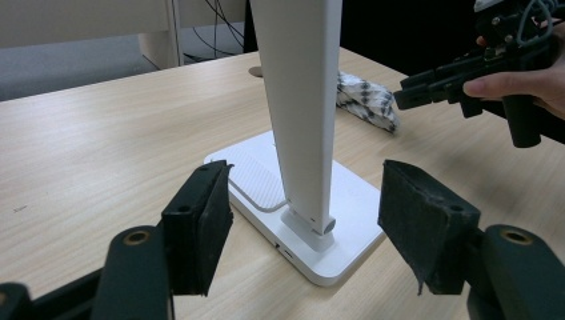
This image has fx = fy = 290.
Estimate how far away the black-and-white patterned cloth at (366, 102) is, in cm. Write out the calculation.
Physical size ≈ 5.0 cm
Opposite edges: (360, 116), (376, 84)
Size in pixels = √((376 − 360)² + (116 − 84)²) = 36 px
Distance from the camera = focal length × physical size / size in pixels = 290 × 5.0 / 36 = 40.3 cm
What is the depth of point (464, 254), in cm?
7.0
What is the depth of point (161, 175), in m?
0.292
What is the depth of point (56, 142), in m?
0.312
